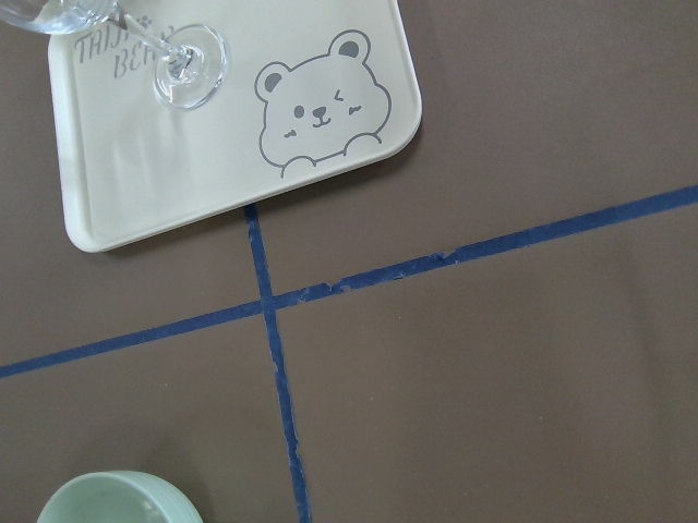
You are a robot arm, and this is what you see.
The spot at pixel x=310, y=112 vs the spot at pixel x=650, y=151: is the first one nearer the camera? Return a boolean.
false
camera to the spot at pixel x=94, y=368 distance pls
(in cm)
about 41.2 centimeters
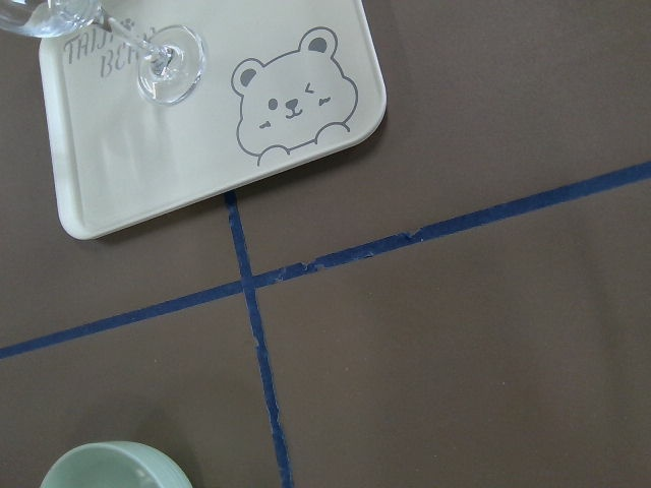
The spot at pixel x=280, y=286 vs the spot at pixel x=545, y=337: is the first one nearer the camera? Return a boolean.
false
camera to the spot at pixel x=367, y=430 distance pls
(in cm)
about 32.4 centimeters
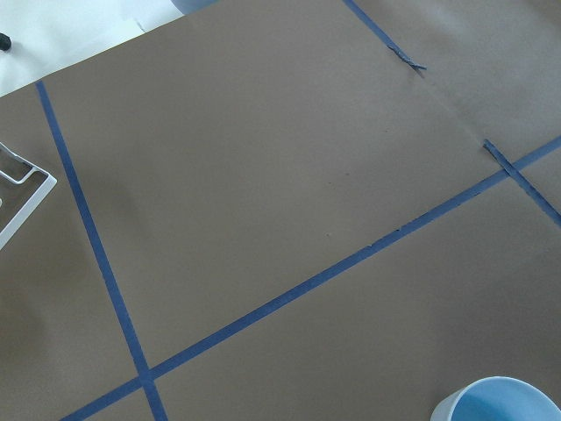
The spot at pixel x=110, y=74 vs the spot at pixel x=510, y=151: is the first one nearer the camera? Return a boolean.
false
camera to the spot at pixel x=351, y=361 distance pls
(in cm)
about 34.9 centimeters
